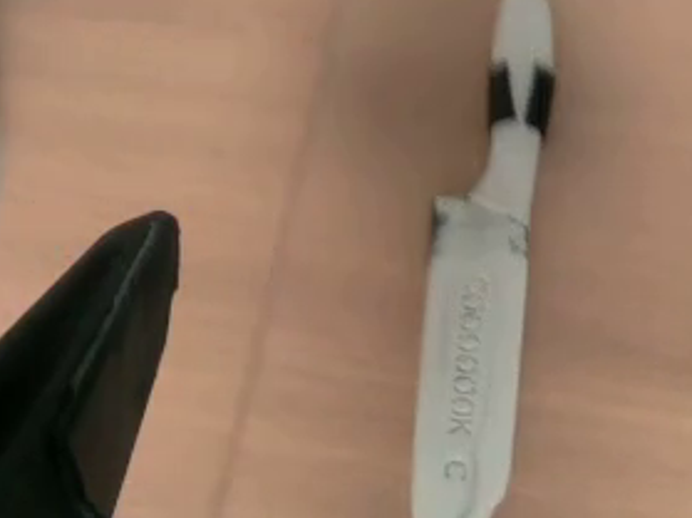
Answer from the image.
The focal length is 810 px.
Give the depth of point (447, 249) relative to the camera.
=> 36.5 cm
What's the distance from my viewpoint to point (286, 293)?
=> 38.4 cm
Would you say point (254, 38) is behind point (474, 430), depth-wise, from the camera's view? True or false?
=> true
